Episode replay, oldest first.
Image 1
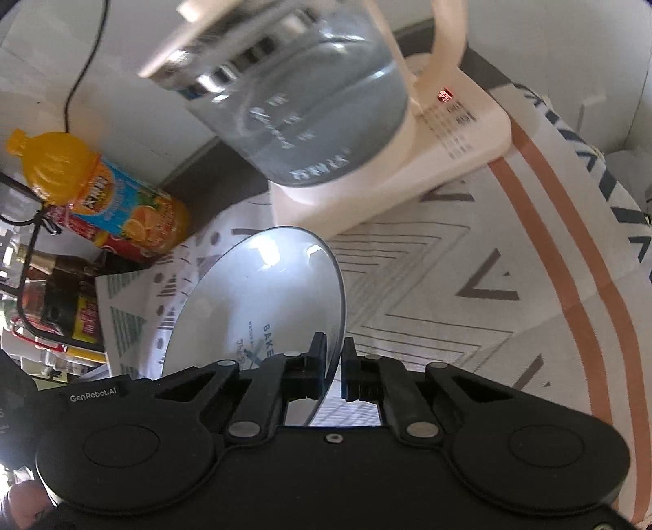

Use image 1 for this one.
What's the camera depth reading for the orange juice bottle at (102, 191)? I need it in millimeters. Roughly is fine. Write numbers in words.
two hundred fifty-seven millimetres

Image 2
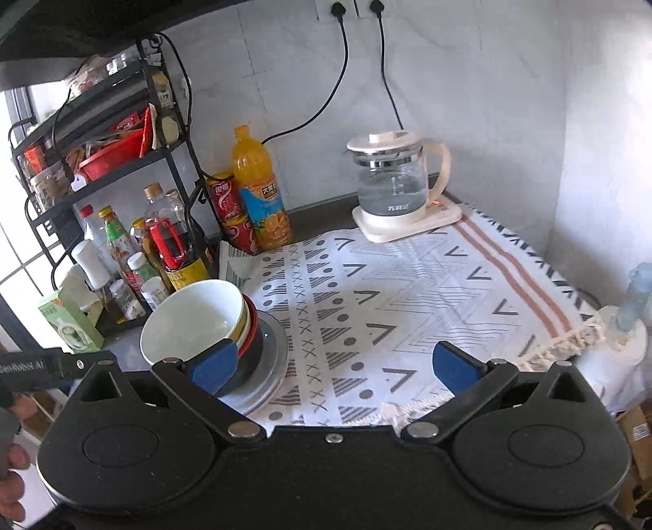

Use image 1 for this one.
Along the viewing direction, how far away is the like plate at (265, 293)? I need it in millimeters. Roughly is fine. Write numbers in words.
one hundred ninety-six millimetres

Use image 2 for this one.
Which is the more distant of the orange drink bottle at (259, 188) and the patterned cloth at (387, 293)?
the orange drink bottle

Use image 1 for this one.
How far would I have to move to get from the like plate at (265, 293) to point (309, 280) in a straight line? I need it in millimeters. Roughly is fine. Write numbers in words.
thirty-nine millimetres

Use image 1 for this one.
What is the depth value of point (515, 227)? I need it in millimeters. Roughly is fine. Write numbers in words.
one hundred ninety millimetres

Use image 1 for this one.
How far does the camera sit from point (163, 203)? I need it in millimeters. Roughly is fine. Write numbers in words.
three hundred thirty-seven millimetres

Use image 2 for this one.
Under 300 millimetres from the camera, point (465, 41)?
no

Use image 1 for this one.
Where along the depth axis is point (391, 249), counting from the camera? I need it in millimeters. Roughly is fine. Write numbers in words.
two hundred twenty-eight millimetres

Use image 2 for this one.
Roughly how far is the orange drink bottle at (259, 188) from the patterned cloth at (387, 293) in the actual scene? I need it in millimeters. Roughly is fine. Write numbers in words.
three hundred twenty-six millimetres

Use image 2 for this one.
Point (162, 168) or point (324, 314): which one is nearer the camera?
point (324, 314)

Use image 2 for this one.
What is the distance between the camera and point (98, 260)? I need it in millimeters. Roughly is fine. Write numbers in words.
four hundred ninety-five millimetres

